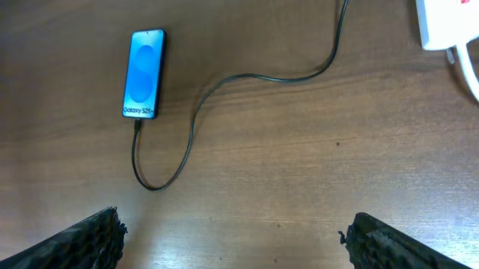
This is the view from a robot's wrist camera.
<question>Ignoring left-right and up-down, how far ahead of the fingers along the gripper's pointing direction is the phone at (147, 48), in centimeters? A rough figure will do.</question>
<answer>Approx. 38 cm.</answer>
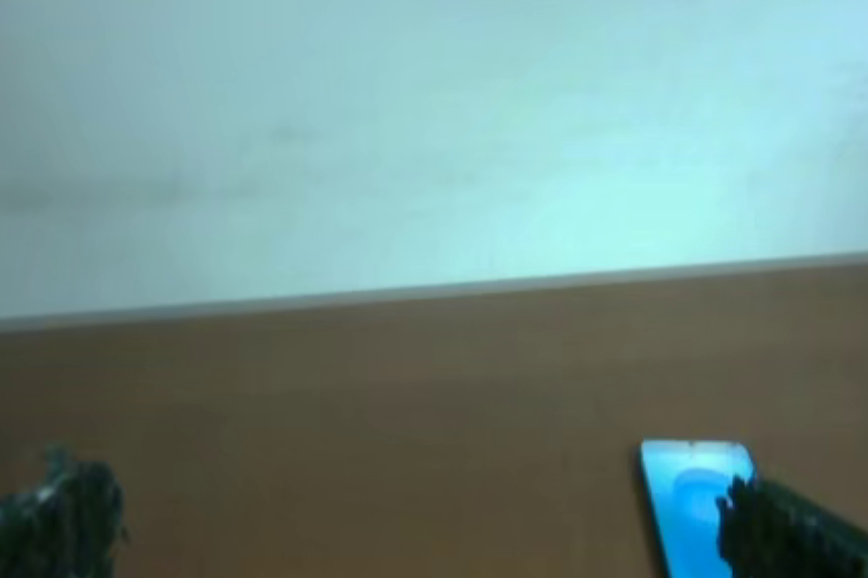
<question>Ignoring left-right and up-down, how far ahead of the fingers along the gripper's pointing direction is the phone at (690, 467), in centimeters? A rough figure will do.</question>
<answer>Approx. 27 cm.</answer>
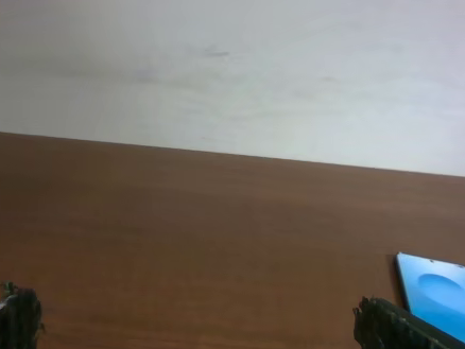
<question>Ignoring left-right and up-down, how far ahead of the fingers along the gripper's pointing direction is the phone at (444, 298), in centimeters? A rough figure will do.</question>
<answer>Approx. 18 cm.</answer>
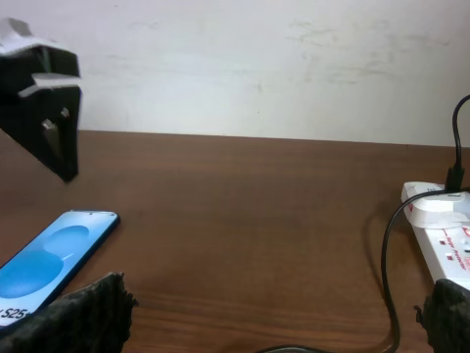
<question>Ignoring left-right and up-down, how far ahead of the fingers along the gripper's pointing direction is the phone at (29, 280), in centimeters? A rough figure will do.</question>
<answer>Approx. 16 cm.</answer>
